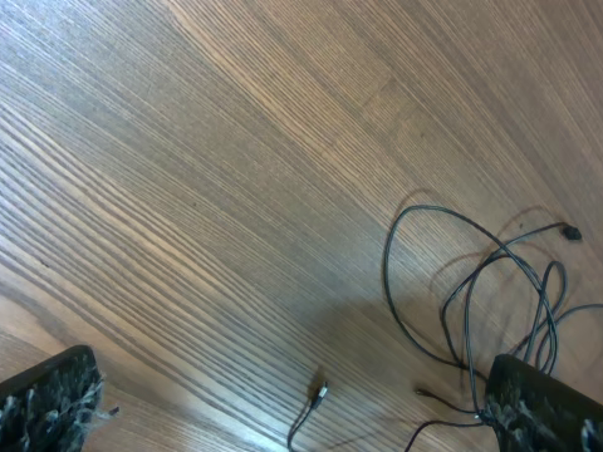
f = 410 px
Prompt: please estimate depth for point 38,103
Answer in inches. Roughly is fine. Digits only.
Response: 11

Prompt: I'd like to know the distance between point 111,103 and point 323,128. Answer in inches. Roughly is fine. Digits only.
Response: 7

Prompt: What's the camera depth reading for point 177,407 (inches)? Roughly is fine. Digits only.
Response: 15

